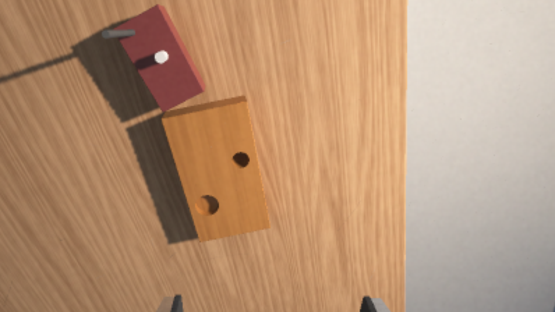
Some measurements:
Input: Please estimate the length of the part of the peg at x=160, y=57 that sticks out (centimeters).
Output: 1.3
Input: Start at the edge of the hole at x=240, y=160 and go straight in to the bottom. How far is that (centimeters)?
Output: 1.5
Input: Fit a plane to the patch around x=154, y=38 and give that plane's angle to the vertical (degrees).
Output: 90
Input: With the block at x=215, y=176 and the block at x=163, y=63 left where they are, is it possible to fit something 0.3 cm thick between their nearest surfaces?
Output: Yes
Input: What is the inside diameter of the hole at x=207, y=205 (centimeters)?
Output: 2.2
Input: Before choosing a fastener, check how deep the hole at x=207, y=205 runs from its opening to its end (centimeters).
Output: 0.8
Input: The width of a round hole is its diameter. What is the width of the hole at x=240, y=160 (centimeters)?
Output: 1.6
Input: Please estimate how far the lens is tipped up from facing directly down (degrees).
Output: 23
